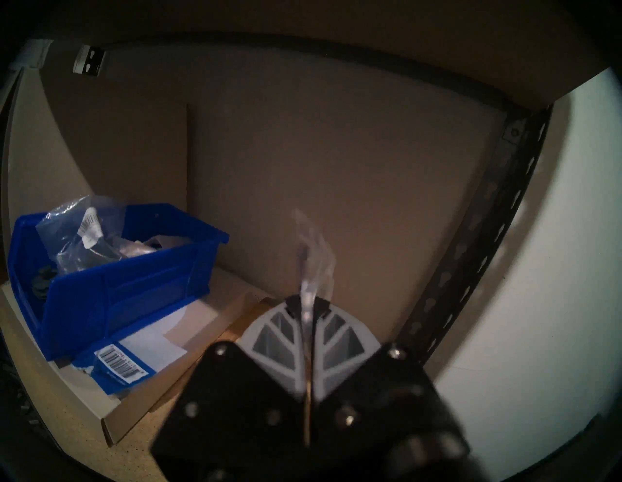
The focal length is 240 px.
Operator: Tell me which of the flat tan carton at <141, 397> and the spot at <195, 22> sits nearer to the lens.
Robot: flat tan carton at <141, 397>
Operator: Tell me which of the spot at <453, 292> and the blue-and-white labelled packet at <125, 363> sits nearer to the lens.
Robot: blue-and-white labelled packet at <125, 363>
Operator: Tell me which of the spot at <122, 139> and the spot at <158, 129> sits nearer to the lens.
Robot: spot at <122, 139>
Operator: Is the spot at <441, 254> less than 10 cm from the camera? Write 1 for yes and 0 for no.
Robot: 0
